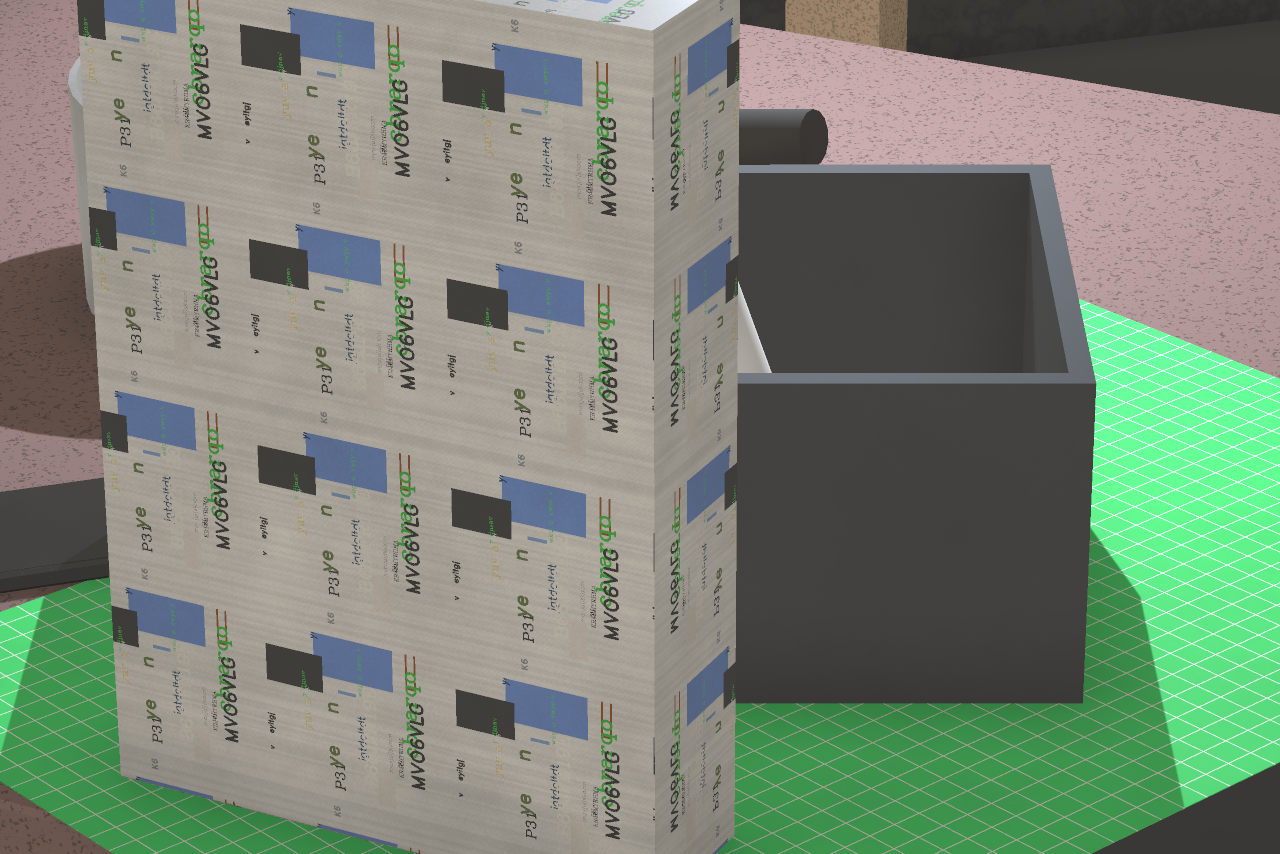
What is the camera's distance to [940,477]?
153.6 cm

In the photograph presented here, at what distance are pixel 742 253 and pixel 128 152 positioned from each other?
0.347m

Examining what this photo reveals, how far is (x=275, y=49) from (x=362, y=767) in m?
0.242

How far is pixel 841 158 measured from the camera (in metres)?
2.042

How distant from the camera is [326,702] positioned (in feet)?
4.828

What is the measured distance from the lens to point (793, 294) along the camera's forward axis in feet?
5.631

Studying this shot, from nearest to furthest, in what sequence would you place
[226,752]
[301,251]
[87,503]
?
[301,251], [226,752], [87,503]

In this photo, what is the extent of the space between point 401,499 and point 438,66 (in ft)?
0.481

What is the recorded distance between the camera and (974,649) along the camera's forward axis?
156.3cm

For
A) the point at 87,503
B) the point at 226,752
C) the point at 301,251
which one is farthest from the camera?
the point at 87,503

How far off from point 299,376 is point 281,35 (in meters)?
0.112

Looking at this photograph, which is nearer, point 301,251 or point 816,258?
point 301,251

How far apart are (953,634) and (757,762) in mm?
84

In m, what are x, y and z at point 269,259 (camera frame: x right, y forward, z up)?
(-0.114, 1.415, 0.052)

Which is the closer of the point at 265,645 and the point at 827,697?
the point at 265,645

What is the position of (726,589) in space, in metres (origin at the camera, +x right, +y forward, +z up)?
(0.027, 1.444, -0.051)

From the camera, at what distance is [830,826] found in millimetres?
1494

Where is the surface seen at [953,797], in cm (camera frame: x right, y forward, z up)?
(10.3, 151.2, -12.2)

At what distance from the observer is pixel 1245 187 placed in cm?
200.9

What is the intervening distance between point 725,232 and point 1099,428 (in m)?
0.419

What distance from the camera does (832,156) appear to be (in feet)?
6.707

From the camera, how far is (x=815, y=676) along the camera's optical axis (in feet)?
5.143

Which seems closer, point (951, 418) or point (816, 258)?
point (951, 418)
